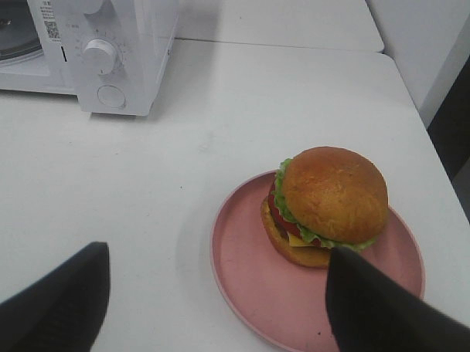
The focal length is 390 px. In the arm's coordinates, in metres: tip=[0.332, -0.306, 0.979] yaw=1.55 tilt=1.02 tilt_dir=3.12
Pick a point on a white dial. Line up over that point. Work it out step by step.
White dial: at (100, 54)
Going straight down, the gripper lands: below the picture
Error right in the picture ≈ -0.133 m
Error up in the picture ≈ 0.329 m
Picture right, in the arm's axes = (cos(yaw), sin(yaw)) = (cos(1.55), sin(1.55)) = (0.021, 1.000)
Picture up, in the arm's axes = (-sin(yaw), cos(yaw)) = (-1.000, 0.021)
Move = error right · picture right + error up · picture up = -0.133 · (0.021, 1.000) + 0.329 · (-1.000, 0.021) = (-0.332, -0.126) m
New position = tip + move = (0.332, -0.306) + (-0.332, -0.126) = (0.000, -0.432) m
Distance to move = √((-0.332)² + (-0.126)²) = 0.355 m
Lined up before the move (within 0.02 m)? 0.355 ≥ 0.02, so no
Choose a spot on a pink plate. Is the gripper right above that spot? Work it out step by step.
Pink plate: at (273, 293)
Going straight down, the gripper lands: below the picture
Error right in the picture ≈ 0.055 m
Error up in the picture ≈ 0.083 m
Picture right, in the arm's axes = (cos(yaw), sin(yaw)) = (cos(1.55), sin(1.55)) = (0.021, 1.000)
Picture up, in the arm's axes = (-sin(yaw), cos(yaw)) = (-1.000, 0.021)
Move = error right · picture right + error up · picture up = 0.055 · (0.021, 1.000) + 0.083 · (-1.000, 0.021) = (-0.082, 0.057) m
New position = tip + move = (0.332, -0.306) + (-0.082, 0.057) = (0.250, -0.249) m
Distance to move = √((-0.082)² + 0.057²) = 0.100 m
Lined up (within 0.02 m)? 0.100 ≥ 0.02, so no
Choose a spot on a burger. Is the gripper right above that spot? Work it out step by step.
Burger: at (325, 202)
Going straight down, the gripper lands: below the picture
Error right in the picture ≈ 0.095 m
Error up in the picture ≈ 0.135 m
Picture right, in the arm's axes = (cos(yaw), sin(yaw)) = (cos(1.55), sin(1.55)) = (0.021, 1.000)
Picture up, in the arm's axes = (-sin(yaw), cos(yaw)) = (-1.000, 0.021)
Move = error right · picture right + error up · picture up = 0.095 · (0.021, 1.000) + 0.135 · (-1.000, 0.021) = (-0.133, 0.098) m
New position = tip + move = (0.332, -0.306) + (-0.133, 0.098) = (0.199, -0.208) m
Distance to move = √((-0.133)² + 0.098²) = 0.165 m
Lined up (within 0.02 m)? 0.165 ≥ 0.02, so no
